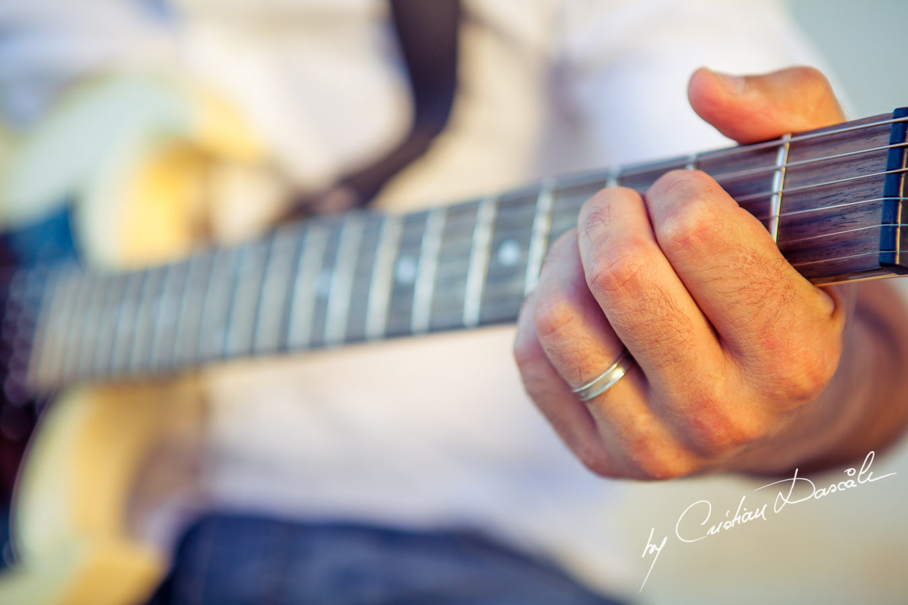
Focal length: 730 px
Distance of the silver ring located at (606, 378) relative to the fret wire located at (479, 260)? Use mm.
74 mm
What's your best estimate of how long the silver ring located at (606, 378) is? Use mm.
20 mm
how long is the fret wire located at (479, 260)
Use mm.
49 mm
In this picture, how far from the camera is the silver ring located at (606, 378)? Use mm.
219 mm
